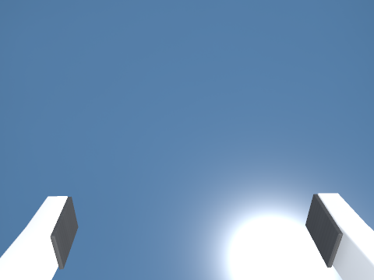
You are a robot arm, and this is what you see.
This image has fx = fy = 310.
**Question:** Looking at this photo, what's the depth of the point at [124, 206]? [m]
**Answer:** 0.146 meters

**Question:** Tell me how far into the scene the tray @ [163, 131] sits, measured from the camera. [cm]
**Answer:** 14.9 centimeters

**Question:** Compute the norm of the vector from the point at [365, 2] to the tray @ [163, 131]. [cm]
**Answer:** 11.7 centimeters

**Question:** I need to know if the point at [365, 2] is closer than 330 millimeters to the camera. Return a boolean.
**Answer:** true

